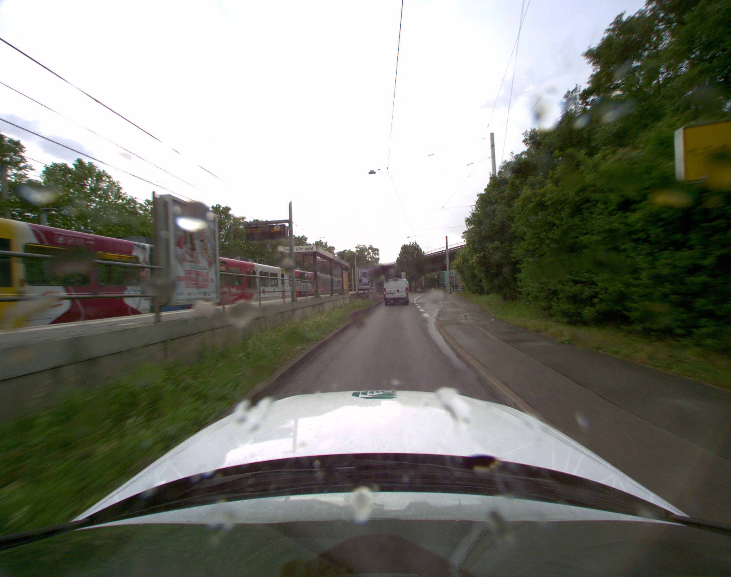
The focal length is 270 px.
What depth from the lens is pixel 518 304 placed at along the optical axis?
12.0 m

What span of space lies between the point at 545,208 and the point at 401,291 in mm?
15625

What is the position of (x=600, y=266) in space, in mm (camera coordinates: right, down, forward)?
(5328, -473, 6353)

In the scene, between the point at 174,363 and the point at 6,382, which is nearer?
the point at 6,382

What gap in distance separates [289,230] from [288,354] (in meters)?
6.50

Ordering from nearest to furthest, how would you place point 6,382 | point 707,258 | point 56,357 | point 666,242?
point 6,382
point 56,357
point 707,258
point 666,242

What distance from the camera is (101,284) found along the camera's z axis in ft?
29.5

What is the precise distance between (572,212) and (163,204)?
824 centimetres

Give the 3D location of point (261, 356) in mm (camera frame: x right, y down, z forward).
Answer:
(-2026, 1283, 5084)

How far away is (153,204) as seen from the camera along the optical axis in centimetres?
448

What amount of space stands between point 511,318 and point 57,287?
14005 mm

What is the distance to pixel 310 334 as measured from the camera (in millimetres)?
7300

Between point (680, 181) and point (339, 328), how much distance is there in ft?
26.7

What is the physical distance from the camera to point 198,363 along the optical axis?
459cm

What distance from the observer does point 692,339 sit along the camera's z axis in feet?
14.2

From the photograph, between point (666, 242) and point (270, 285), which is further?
point (270, 285)

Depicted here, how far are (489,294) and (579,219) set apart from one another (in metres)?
14.9

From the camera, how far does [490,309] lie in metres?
13.2

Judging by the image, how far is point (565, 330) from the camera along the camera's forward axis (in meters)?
6.42

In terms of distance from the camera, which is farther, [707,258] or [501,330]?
[501,330]

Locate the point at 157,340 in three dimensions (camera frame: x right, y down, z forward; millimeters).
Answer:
(-3234, 800, 4152)

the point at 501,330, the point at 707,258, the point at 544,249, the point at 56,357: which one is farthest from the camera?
the point at 501,330

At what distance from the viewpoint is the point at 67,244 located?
8.08 m
